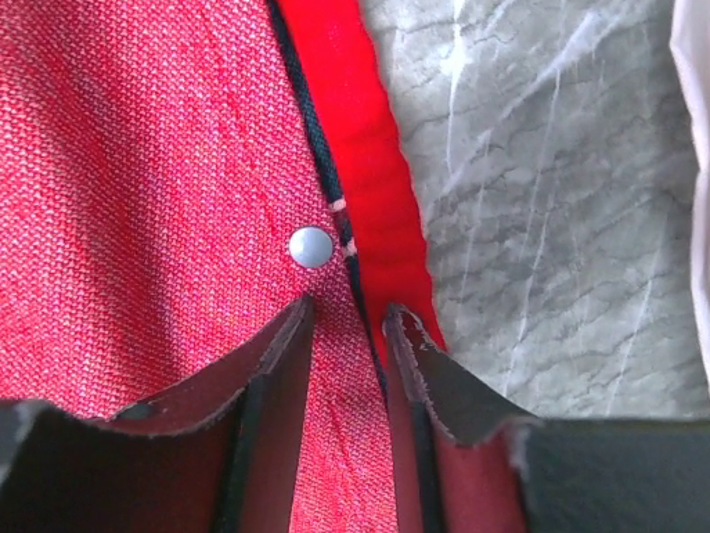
The distance between the lens and the silver snap at column 309, row 245 is 142 mm.
Of the point at column 133, row 98 and the point at column 666, row 335, the one sitting further away is the point at column 666, row 335.
In camera coordinates, the point at column 327, row 339 has a depth of 153 mm.
From where the picture was taken, the point at column 442, row 111 is about 134 mm away.
Measured from the camera, the point at column 287, row 112 is 128 mm away.
The distance from the point at column 287, row 112 to the silver snap at column 309, row 245 is 34 mm.
